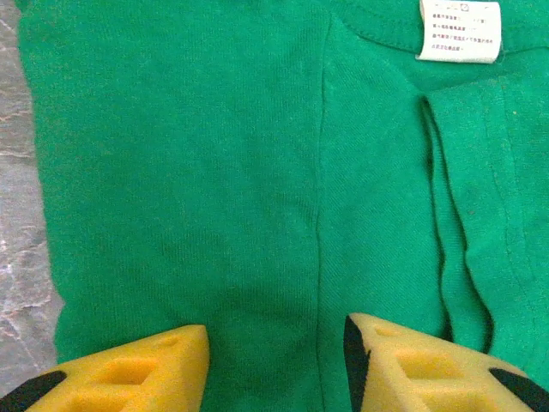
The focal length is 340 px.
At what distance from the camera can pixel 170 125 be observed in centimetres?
9.3

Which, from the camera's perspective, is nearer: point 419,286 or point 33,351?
point 33,351

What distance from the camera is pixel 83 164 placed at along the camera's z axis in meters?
0.086

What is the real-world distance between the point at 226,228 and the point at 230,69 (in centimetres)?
4.6

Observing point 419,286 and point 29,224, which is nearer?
point 29,224

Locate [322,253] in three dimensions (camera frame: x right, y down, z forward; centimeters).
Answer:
(1.6, 1.4, 10.2)

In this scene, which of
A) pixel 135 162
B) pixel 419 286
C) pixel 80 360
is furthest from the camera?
pixel 419 286

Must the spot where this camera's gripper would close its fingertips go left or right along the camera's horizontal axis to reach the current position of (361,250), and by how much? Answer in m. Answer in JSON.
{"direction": "right", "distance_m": 0.027}

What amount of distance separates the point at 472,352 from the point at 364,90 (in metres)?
0.079

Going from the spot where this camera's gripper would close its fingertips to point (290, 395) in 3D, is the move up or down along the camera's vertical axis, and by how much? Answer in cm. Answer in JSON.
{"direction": "down", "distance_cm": 2.1}

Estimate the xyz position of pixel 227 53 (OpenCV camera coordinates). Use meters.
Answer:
(-0.012, -0.044, 0.097)

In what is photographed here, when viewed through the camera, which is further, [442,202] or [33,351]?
[442,202]

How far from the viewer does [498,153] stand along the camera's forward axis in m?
0.121

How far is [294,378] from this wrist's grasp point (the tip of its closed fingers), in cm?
1.8

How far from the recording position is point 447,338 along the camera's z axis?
0.383 feet

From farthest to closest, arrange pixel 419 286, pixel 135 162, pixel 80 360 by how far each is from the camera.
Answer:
pixel 419 286, pixel 135 162, pixel 80 360

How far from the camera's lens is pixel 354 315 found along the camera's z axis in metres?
0.089

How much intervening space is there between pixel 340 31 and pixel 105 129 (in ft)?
0.251

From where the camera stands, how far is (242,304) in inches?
3.77

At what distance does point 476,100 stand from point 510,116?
0.053 feet

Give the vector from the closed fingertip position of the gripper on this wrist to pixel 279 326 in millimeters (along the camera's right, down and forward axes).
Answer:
(1, 0, 4)

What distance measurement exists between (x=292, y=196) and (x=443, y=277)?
0.062 metres

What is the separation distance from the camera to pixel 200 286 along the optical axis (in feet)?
0.305

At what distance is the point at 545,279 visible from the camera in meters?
0.125

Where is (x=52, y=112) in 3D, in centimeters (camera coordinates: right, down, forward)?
(-5.5, -2.4, 8.5)

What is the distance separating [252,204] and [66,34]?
0.065 metres

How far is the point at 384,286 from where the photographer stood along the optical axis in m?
0.108
